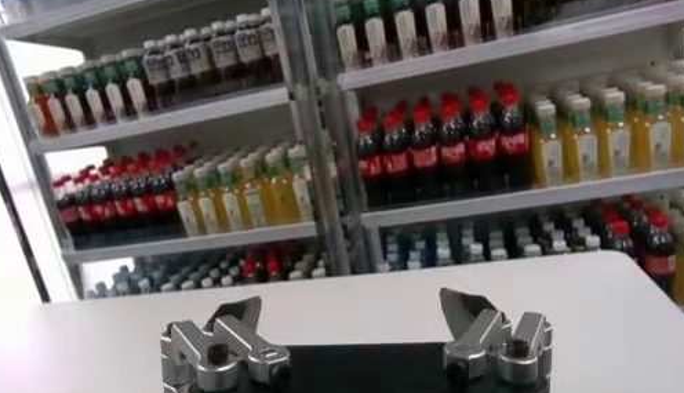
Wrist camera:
Input: Less than 300 cm from the camera: is that where pixel <264, 22> is? Answer yes or no.
Output: Yes
Input: Camera distance of pixel <553, 277>?
Output: Approximately 54.3 cm.
Input: I'm wondering how far pixel <298, 272> is from pixel <476, 178>.
Output: They're about 54.7 cm apart.
Input: Depth reading at pixel <566, 337>?
Output: Approximately 43.4 cm.
Input: distance camera pixel <298, 272>
Output: Its depth is about 129.1 cm.
